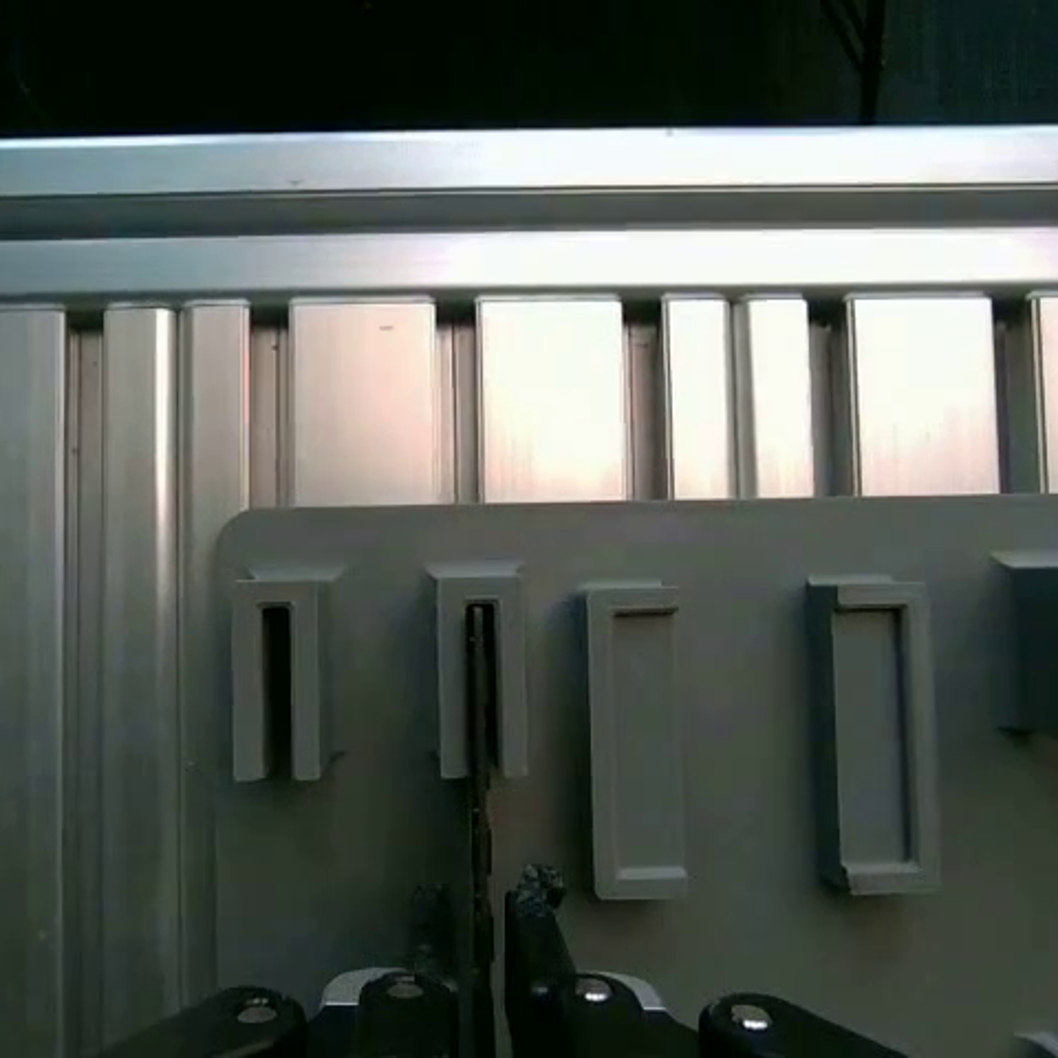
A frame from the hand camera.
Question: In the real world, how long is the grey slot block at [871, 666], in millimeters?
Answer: 59 mm

